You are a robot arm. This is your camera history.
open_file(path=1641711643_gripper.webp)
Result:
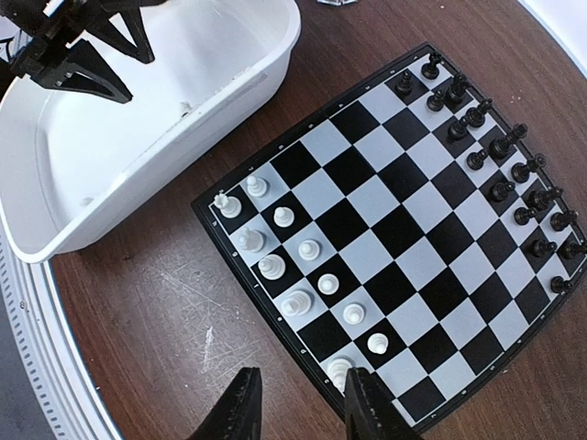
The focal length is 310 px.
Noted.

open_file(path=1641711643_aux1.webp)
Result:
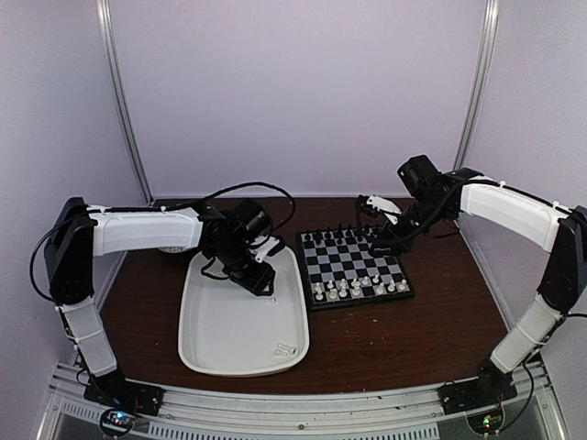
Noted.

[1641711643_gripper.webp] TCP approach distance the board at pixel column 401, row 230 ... 5.9 inches.
